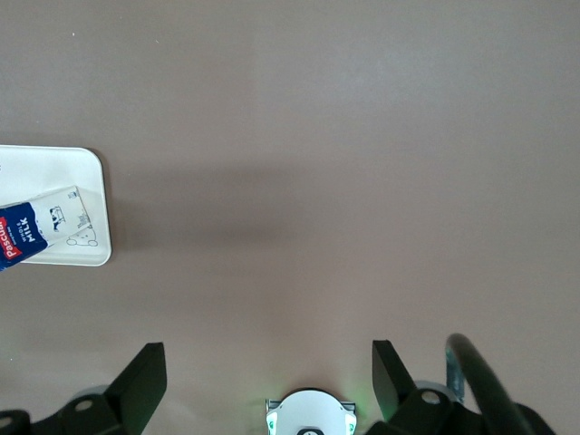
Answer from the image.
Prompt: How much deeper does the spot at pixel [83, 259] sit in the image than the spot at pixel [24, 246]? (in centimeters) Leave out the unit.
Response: 15.9

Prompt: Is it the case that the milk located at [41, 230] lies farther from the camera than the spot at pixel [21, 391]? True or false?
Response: False

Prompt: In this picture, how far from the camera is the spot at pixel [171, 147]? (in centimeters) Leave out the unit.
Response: 59.2

